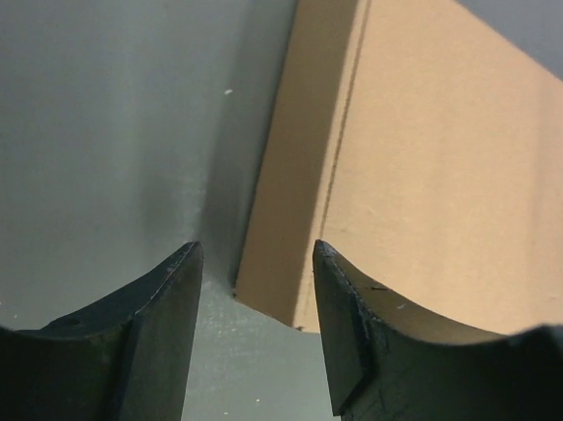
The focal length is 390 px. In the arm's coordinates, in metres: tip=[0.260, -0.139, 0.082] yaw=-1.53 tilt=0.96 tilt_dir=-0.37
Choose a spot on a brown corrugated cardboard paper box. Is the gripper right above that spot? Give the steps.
Brown corrugated cardboard paper box: pixel (413, 156)
Where the gripper would land: (195, 235)
Offset right in the image: about 0.094 m
Offset up in the image: about 0.041 m
Image right, in the arm's axes = (cos(yaw), sin(yaw)) = (cos(-1.53), sin(-1.53)) = (0.041, -0.999)
Image up, in the arm's axes = (-sin(yaw), cos(yaw)) = (0.999, 0.041)
Move = offset right * image right + offset up * image up = 0.094 * (0.041, -0.999) + 0.041 * (0.999, 0.041) = (0.045, -0.092) m
Goal = tip + move = (0.260, -0.139) + (0.045, -0.092) = (0.305, -0.231) m
Distance to move = sqrt(0.045^2 + (-0.092)^2) = 0.102 m
Lined up (within 0.02 m)? 0.102 >= 0.02, so no
